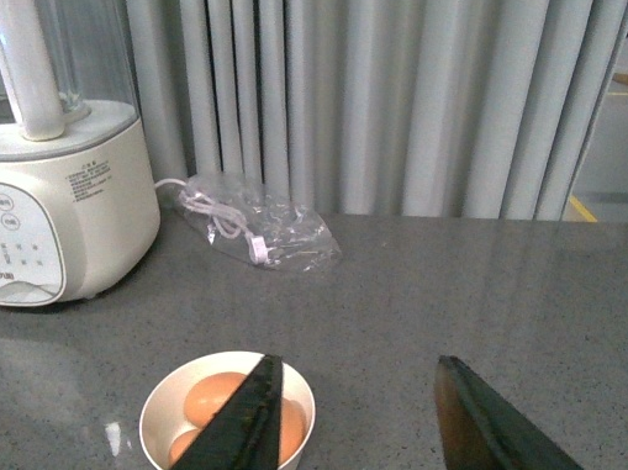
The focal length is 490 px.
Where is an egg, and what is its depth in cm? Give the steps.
Pixel: (206, 397)
Endpoints: (188, 418), (227, 372)
Size in the image = sqrt((227 - 188)^2 + (418 - 372)^2) = 60 px
Physical size: about 4.3 cm
Distance from the camera = focal length * physical size / size in the image = 490 * 4.3 / 60 = 35.1 cm
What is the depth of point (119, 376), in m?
0.43
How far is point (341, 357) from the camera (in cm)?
45.6
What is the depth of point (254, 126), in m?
0.70
